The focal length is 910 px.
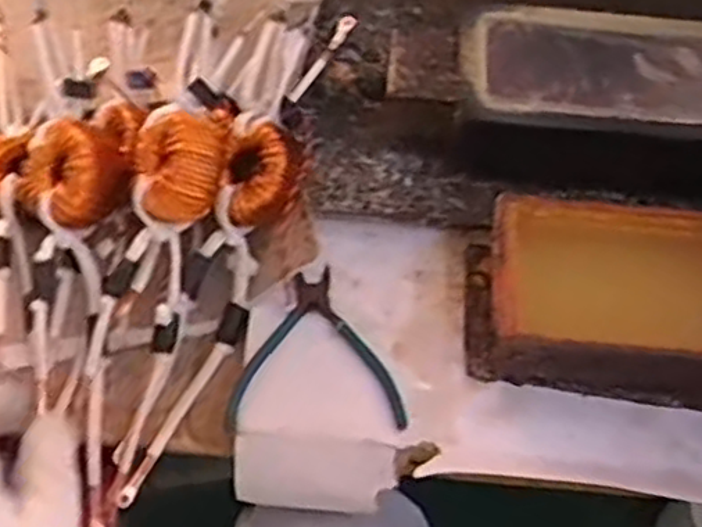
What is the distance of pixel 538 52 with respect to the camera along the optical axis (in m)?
0.737

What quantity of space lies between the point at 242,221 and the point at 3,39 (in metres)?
0.312

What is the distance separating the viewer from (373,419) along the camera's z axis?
0.635 m

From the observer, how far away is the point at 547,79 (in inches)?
28.51

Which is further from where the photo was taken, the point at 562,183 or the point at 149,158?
the point at 562,183

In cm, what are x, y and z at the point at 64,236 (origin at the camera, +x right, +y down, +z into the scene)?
(-21.3, -2.0, 68.0)

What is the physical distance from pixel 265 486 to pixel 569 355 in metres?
0.231

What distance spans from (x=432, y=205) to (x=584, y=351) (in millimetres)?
194

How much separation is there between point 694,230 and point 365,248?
0.822 feet

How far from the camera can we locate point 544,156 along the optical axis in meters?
0.712

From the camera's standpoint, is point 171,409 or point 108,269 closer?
point 171,409

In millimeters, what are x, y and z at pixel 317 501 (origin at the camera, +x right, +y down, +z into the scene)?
(-24, 167, 641)

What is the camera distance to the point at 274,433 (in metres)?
0.626

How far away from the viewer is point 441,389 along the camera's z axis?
653 mm

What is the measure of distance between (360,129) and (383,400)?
0.844 ft

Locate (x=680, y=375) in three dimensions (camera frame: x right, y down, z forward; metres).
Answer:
(0.226, 0.077, 0.614)

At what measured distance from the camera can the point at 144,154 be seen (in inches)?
26.51

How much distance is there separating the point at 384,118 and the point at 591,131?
0.174 metres

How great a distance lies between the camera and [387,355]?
2.212 feet

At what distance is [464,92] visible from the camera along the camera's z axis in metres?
0.711
